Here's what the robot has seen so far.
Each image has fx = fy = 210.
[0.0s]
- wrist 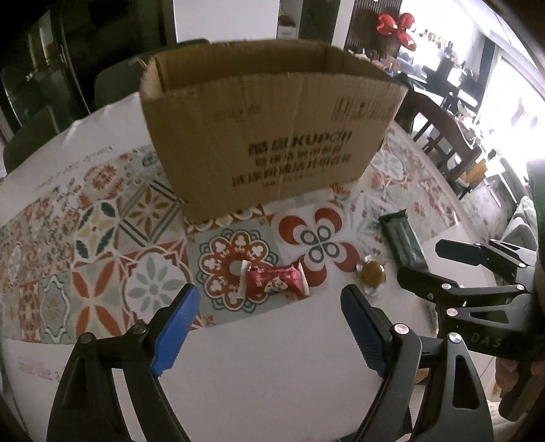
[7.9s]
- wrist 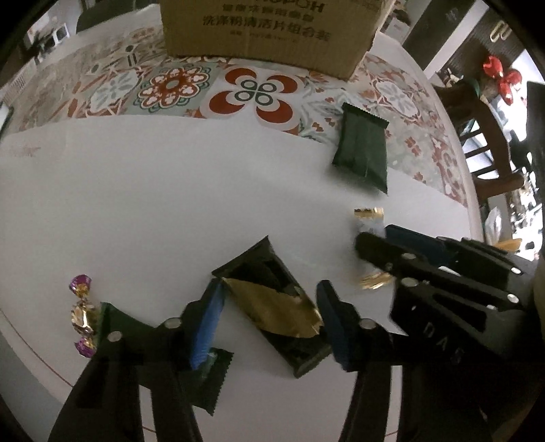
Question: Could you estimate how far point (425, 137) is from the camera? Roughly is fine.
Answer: Around 20 cm.

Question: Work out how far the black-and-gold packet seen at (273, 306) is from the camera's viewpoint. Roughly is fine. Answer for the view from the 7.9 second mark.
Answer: Around 11 cm.

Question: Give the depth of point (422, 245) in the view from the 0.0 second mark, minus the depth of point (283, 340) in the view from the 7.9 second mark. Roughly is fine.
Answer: 12 cm.

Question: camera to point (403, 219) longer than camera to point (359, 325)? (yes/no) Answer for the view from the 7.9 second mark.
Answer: Yes.

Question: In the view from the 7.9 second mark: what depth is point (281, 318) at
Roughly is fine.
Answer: Around 11 cm.

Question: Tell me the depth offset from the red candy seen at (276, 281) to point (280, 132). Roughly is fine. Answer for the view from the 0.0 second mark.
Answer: Around -3 cm.

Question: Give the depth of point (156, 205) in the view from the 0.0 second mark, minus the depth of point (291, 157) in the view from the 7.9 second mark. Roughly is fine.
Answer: 8 cm.

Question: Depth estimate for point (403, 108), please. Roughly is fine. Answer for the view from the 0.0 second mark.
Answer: Around 48 cm.

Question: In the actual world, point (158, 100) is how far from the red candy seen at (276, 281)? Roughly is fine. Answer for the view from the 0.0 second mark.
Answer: Around 16 cm.

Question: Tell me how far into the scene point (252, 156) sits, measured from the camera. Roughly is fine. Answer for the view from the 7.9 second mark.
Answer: Around 15 cm.

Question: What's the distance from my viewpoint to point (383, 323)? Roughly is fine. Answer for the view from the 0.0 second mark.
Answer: Around 7 cm.

